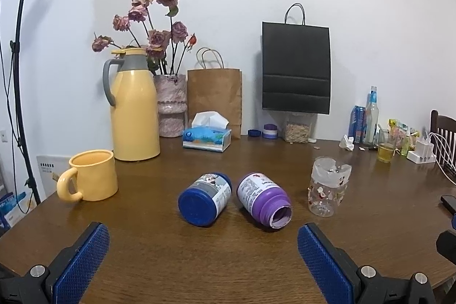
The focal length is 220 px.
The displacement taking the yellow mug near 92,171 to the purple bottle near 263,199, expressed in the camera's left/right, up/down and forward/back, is 29.0 centimeters to the right, 3.6 centimeters down and 6.2 centimeters back.
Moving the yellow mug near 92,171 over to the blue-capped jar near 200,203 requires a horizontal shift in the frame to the right.
